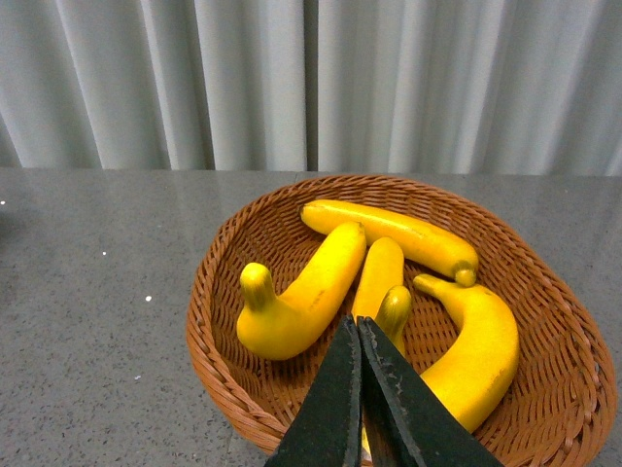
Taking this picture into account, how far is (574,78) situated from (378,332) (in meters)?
0.639

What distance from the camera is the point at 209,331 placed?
23.0 cm

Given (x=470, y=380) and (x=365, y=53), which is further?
(x=365, y=53)

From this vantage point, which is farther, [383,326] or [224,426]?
[224,426]

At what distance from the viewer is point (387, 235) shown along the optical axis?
37.6cm

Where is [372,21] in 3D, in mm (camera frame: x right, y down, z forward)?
(87, -309, 550)

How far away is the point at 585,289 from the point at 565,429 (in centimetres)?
24.1

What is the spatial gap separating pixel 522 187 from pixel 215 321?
1.742 feet

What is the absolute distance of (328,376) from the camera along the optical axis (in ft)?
0.248

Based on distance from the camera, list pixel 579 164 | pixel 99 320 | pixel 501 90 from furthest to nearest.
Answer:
pixel 579 164
pixel 501 90
pixel 99 320

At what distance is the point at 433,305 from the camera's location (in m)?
0.331

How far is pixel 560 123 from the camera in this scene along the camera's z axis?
0.588 m

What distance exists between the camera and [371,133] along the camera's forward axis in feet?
2.116

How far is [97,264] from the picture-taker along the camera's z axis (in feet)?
1.320

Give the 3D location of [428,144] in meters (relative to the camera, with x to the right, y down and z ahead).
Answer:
(0.195, -0.157, 0.646)

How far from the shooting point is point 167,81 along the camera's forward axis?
1.899 ft

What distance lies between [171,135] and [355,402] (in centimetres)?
63.3

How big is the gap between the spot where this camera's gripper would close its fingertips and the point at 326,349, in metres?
0.201

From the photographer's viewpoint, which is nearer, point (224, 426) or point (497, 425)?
point (497, 425)

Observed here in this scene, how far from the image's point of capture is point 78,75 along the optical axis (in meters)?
0.567

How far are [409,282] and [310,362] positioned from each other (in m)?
0.130

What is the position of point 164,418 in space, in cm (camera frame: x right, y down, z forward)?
(-9.6, 11.8, 25.1)

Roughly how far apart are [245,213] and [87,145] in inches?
19.18

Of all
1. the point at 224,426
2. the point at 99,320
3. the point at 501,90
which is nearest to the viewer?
the point at 224,426

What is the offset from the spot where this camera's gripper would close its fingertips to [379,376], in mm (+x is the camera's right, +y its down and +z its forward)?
(6, 5, -24)

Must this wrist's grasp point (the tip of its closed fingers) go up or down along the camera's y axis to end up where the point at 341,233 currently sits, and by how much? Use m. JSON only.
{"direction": "up", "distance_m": 0.026}

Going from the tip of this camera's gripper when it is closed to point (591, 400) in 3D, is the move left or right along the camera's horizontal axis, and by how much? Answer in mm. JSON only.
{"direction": "right", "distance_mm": 129}
